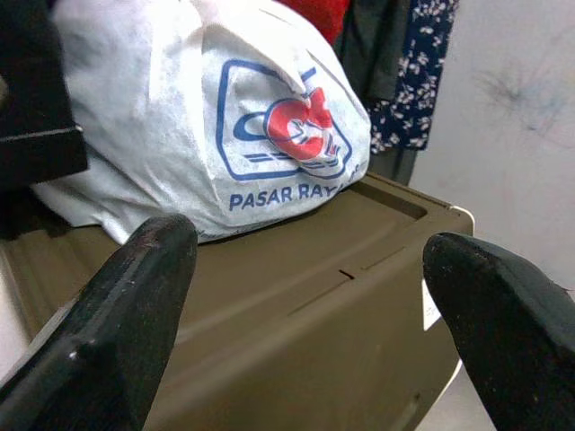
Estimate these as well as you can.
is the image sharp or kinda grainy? It's a bit soft and grainy, though the larger print is still readable.
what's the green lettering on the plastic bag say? lettering is blue, not green; starts with PASAR RAY
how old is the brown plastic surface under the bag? can't tell its age from the photo
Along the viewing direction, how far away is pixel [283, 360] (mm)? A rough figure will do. 231 millimeters
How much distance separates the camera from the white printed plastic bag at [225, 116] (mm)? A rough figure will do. 293 millimeters
